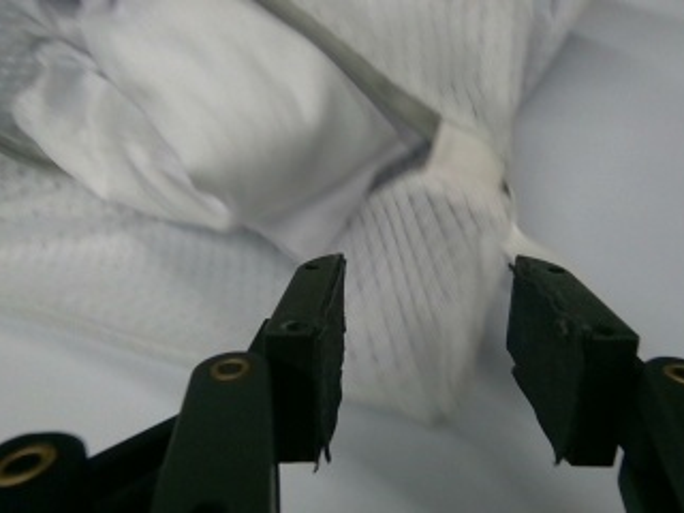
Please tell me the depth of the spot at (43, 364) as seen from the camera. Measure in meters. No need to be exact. Roughly 0.17 m.
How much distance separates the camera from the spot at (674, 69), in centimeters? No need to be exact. Roughly 21 cm.
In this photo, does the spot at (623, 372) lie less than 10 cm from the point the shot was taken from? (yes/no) Yes
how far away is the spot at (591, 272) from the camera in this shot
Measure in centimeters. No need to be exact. Somewhere near 16 cm.
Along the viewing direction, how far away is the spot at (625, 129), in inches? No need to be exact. I'd estimate 8 in.
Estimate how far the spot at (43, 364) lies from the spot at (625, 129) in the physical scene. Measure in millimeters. Roughly 247 mm in a straight line.
